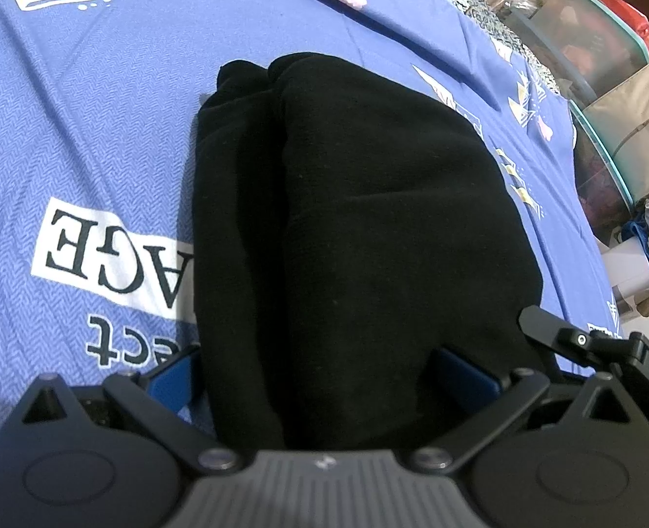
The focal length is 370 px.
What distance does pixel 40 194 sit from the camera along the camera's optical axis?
11.2cm

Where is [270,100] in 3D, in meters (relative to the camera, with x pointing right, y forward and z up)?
(-0.026, 0.162, 0.078)

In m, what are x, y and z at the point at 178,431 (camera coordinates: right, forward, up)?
(-0.030, 0.066, -0.034)

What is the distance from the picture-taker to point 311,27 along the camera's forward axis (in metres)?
0.334

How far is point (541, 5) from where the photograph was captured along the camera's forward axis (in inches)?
37.65

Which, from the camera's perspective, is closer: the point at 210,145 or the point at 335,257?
the point at 335,257

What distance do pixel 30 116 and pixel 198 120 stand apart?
9.1 centimetres

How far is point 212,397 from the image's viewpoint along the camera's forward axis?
4.47 inches

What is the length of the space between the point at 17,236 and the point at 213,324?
85 millimetres

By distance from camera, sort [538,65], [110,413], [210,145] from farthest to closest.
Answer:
[538,65]
[210,145]
[110,413]

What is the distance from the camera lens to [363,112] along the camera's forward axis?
0.154 metres

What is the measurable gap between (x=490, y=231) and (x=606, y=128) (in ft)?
3.048

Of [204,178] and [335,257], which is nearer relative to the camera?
[335,257]

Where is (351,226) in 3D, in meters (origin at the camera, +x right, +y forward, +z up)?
(0.009, 0.127, 0.013)

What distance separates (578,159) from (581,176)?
4.8 centimetres

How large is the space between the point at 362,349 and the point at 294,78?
11.7 cm

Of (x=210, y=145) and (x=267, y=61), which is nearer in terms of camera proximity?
(x=210, y=145)

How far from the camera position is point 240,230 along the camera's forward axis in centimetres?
13.7

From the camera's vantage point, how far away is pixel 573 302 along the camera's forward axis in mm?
393

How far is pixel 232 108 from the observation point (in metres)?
0.166

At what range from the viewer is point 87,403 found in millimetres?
74

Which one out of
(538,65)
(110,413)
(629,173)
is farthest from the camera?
(538,65)

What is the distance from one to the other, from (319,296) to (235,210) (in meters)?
0.050
